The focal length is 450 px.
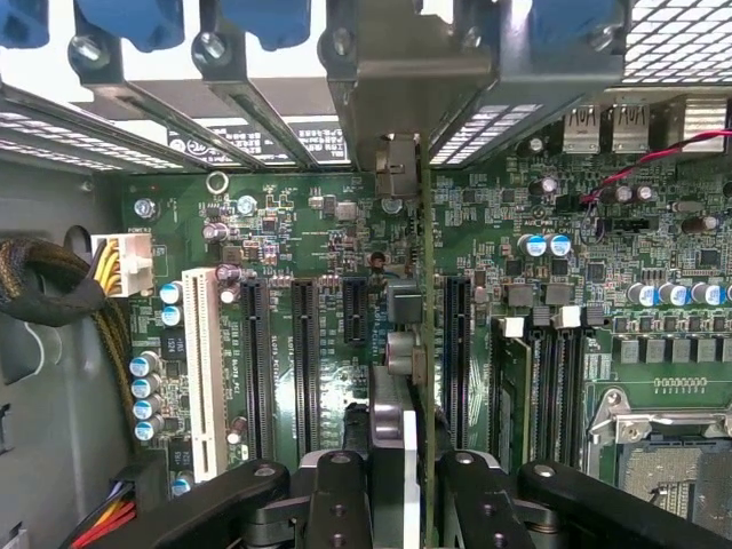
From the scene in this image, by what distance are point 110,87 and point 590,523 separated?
11.8cm

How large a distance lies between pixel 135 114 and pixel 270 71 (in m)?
0.04

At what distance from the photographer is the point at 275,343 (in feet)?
0.61

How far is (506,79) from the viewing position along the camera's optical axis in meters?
0.07

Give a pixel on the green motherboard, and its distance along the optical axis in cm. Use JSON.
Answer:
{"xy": [296, 216], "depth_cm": 18.1}

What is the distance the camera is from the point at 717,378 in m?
0.19

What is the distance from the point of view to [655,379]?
18.6cm

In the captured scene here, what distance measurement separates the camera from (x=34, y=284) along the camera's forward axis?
0.13 m

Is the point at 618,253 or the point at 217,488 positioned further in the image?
the point at 618,253

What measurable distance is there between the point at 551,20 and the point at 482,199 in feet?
0.39

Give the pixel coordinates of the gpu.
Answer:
[403, 343]

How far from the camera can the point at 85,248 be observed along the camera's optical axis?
17.3cm

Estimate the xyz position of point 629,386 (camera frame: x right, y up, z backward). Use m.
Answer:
(0.111, -0.044, -0.187)

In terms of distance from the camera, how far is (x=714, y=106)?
0.15m

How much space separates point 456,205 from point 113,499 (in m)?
0.17

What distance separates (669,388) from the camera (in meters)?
0.19

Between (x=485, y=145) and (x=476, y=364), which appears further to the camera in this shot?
(x=476, y=364)

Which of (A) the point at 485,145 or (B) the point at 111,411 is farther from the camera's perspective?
(B) the point at 111,411

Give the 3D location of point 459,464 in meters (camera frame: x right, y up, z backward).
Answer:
(0.022, -0.043, -0.103)
